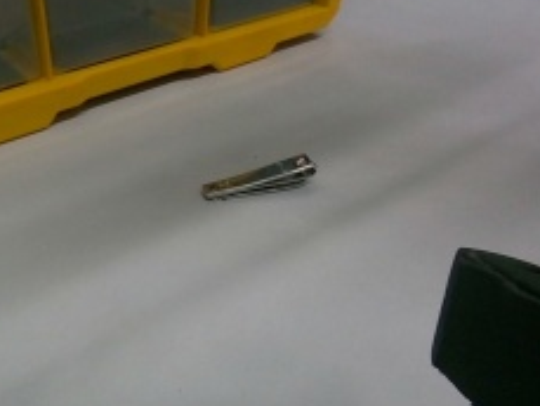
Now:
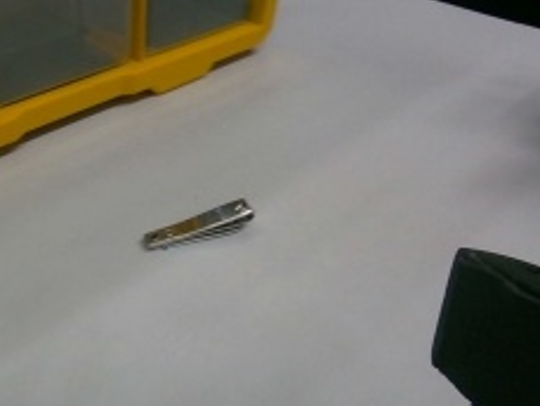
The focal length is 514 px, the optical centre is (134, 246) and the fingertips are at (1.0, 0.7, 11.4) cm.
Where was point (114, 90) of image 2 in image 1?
[177, 63]
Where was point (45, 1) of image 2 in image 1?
out of view
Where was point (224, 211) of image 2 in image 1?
[286, 165]
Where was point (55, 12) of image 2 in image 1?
out of view
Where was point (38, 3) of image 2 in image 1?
out of view
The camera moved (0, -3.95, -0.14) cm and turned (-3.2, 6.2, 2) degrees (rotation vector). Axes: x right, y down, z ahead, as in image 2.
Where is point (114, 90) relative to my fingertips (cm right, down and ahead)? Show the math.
Match in image 1: (177, 63)
Lens distortion: small
Without the rotation = (177, 63) rotated by (3.2, -6.2, -2) degrees = (115, 30)
Disparity in y = 30 − 90 = -60 px
Pixels from centre = 30 − 246 = -216 px
Depth = (focal length × move down − pixels from centre × move ahead) / disparity = (514 × (-3.95) − (-216) × (-0.14)) / (-60) = (-2030.3 − 30.24) / (-60) = -2060.54 / (-60) = 34.3 cm
Right of the camera = (x − centre x) × depth / focal length = (114 − 134) × 34.3 / 514 = -1.3 cm
Down from the camera = (y − centre y) × depth / focal length = (90 − 246) × 34.3 / 514 = -10.4 cm
From the fingertips = (right, down, depth) − fingertips = (-1.3, -10.4, 34.3) − (1.0, 0.7, 11.4) = (-2.3, -11.1, 22.9) cm
Between the fingers? no
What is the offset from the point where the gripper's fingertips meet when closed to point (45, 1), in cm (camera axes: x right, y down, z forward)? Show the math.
Match in image 1: out of view, so can't triangulate
Depth ≈ 28.1 cm
Right of the camera = (x − centre x) × depth / focal length = (45 − 134) × 28.1 / 514 = -4.9 cm
Down from the camera = (y − centre y) × depth / focal length = (1 − 246) × 28.1 / 514 = -13.4 cm
From the fingertips = (right, down, depth) − fingertips = (-4.9, -13.4, 28.1) − (1.0, 0.7, 11.4) = (-5.9, -14.1, 16.7) cm
Between the fingers? no
